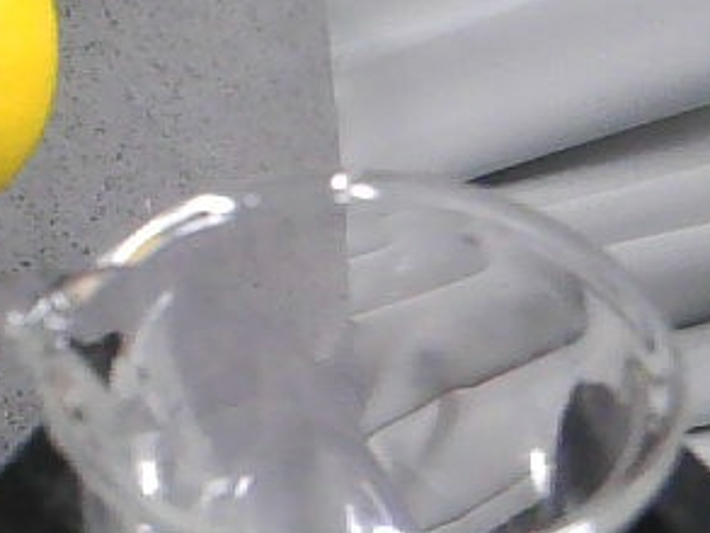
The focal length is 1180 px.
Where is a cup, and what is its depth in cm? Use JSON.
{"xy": [367, 415], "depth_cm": 12.3}
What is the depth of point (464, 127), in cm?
64.9
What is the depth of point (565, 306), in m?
0.11
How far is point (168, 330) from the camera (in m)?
0.11
